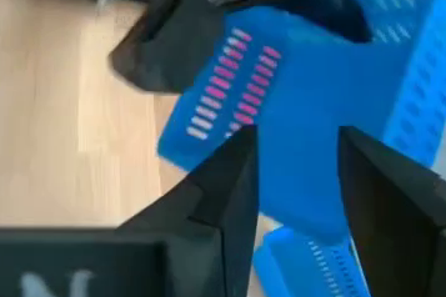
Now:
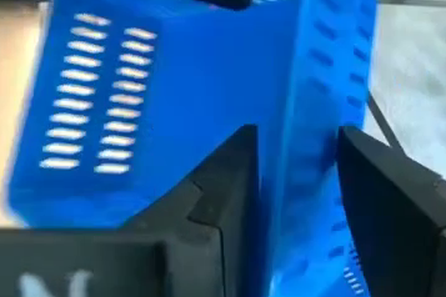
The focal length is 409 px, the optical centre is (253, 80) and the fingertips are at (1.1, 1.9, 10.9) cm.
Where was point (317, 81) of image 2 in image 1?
[407, 121]
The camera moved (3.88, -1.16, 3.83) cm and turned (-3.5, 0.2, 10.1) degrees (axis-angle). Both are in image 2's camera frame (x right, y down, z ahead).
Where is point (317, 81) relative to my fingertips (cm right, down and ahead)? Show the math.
In image 1: (407, 121)
Lens distortion: small
Corrected for the turn = (407, 121) rotated by (3.5, -0.2, -10.1) degrees = (408, 69)
Parallax in x = 408 − 317 = 91 px
Pixels from centre = 408 − 253 = 155 px
Depth = (focal length × move right − pixels from centre × move ahead) / parallax = (409 × 3.88 − 155 × 3.83) / 91 = (1586.92 − 593.65) / 91 = 993.27 / 91 = 10.9 cm
Right of the camera = (x − centre x) × depth / focal length = (317 − 253) × 10.9 / 409 = 1.7 cm
Down from the camera = (y − centre y) × depth / focal length = (81 − 80) × 10.9 / 409 = 0.0 cm
Offset = (right, down, depth) − fingertips = (1.7, 0.0, 10.9) − (1.1, 1.9, 10.9) = (0.6, -1.9, 0.0) cm
Between the fingers? maybe
